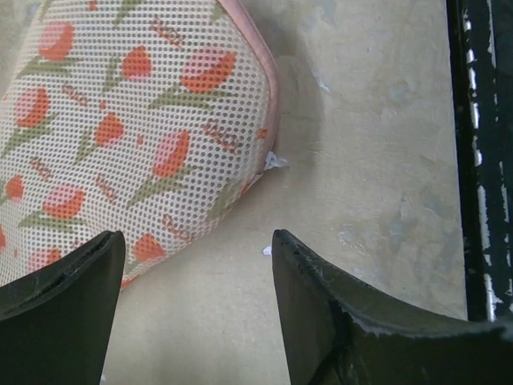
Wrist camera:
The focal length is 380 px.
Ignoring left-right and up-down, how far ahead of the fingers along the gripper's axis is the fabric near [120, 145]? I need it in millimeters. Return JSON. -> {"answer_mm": 78}
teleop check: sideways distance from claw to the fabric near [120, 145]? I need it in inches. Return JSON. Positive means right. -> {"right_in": -1.9}
